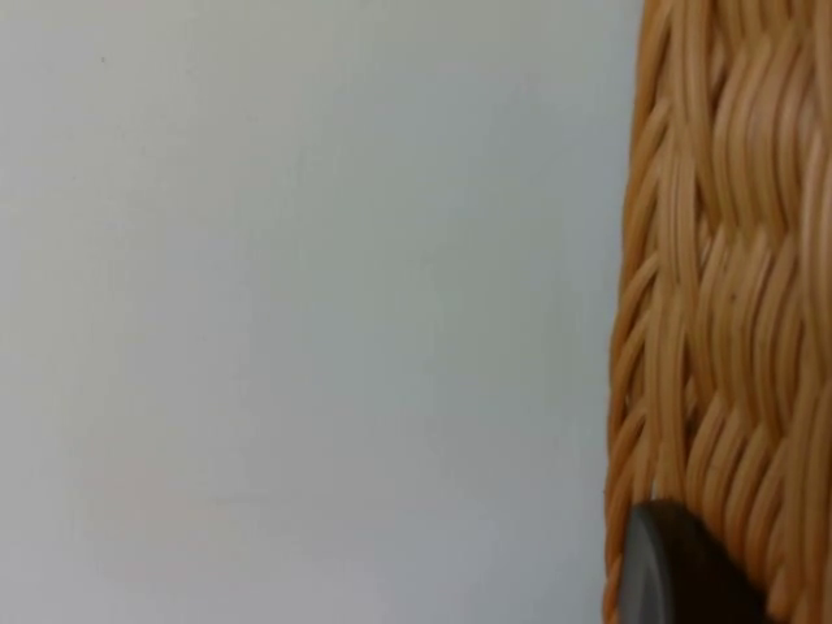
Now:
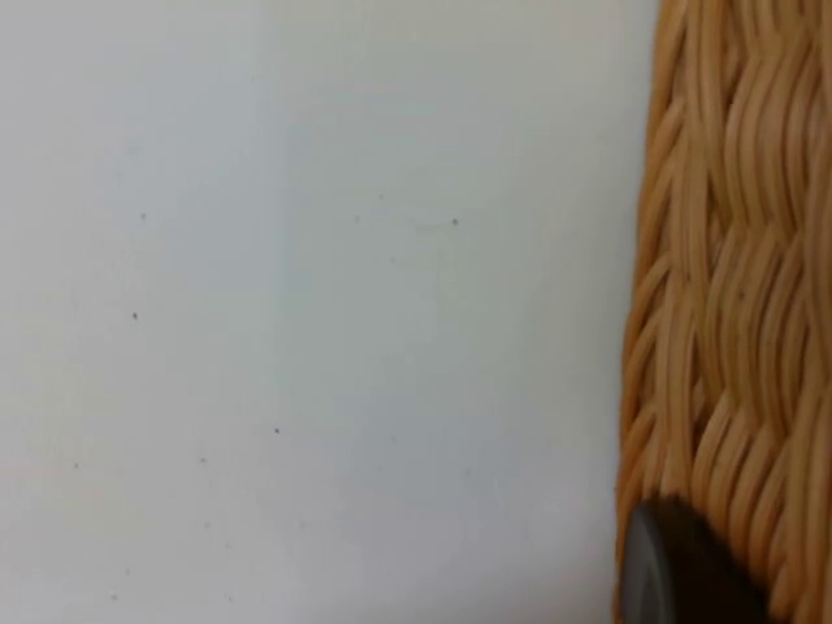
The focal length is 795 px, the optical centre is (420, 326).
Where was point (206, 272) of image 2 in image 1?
out of view
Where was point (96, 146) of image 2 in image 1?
out of view
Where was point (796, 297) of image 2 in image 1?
moved
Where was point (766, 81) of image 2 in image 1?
moved
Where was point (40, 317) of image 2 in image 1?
out of view
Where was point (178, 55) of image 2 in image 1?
out of view
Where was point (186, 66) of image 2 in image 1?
out of view
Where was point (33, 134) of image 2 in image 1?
out of view
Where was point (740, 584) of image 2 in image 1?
on the gripper
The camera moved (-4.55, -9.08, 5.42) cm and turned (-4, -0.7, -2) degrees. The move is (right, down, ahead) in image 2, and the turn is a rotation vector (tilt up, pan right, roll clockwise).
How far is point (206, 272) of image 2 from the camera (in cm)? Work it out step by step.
Same point in image 1: out of view, so can't triangulate
Depth by eye ≈ 12.6 cm
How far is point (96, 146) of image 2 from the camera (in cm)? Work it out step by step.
Same point in image 1: out of view, so can't triangulate
Depth by eye ≈ 11.7 cm
